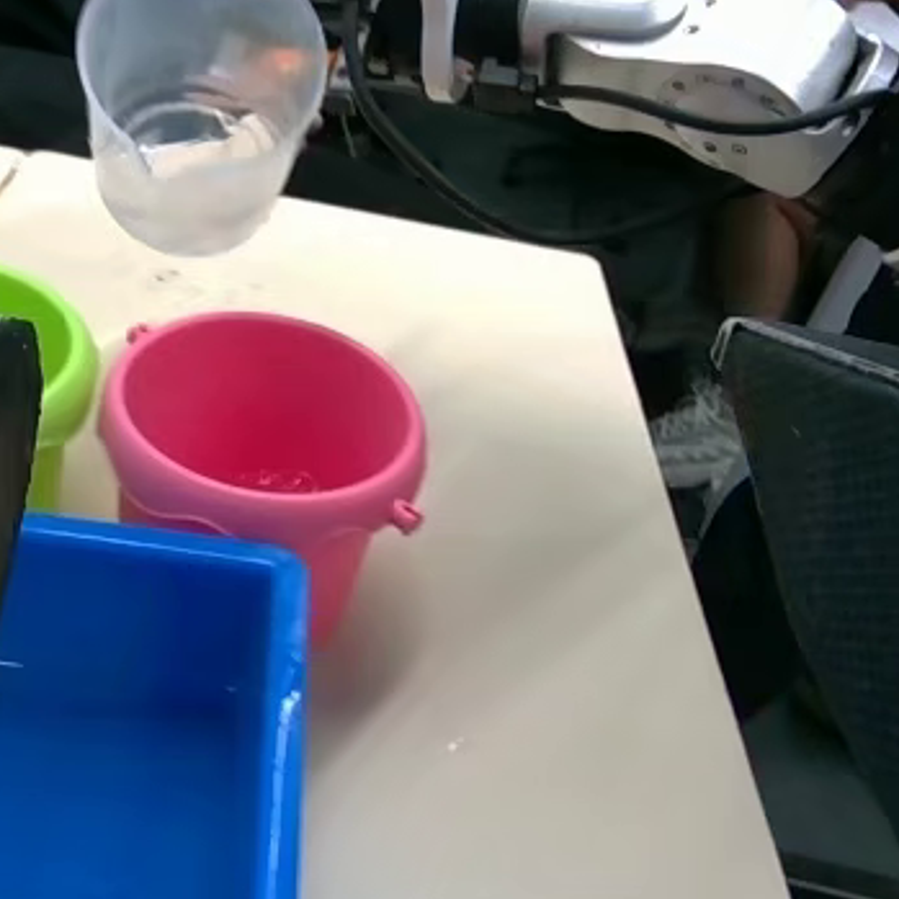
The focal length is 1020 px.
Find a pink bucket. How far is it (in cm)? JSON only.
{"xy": [256, 428], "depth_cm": 39.7}
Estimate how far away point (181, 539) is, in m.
0.30
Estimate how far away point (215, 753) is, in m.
0.32
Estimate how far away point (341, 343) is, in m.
0.38
